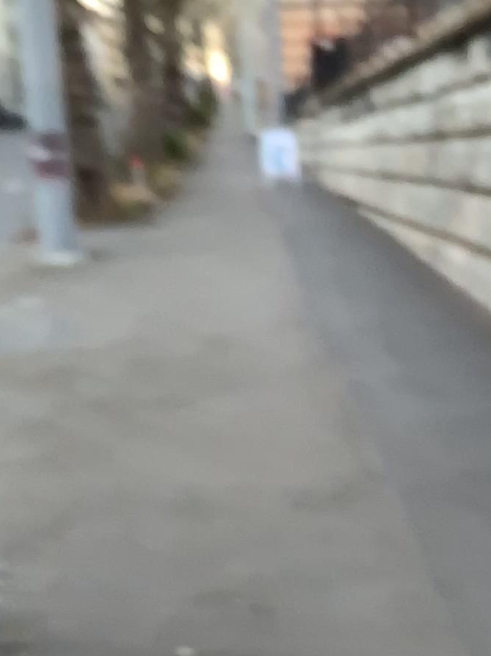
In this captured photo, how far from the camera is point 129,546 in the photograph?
4148mm

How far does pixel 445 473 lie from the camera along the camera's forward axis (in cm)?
468

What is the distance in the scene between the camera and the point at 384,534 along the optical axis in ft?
13.4

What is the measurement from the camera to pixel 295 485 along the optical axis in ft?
15.2
